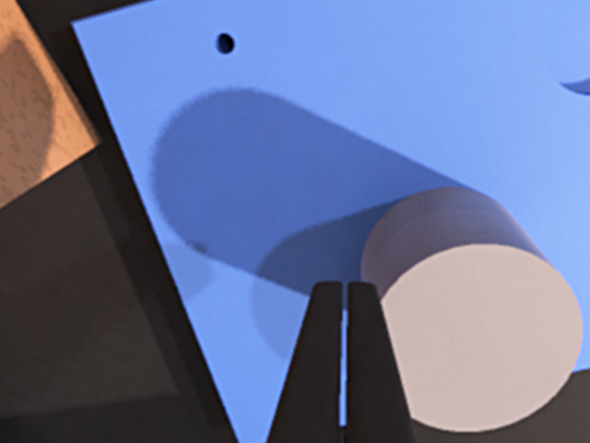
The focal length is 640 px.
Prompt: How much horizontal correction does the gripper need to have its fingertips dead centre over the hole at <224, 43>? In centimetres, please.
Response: 4.5

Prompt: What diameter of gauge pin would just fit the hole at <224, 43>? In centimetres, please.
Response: 0.4

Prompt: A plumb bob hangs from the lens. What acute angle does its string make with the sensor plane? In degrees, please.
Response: 70

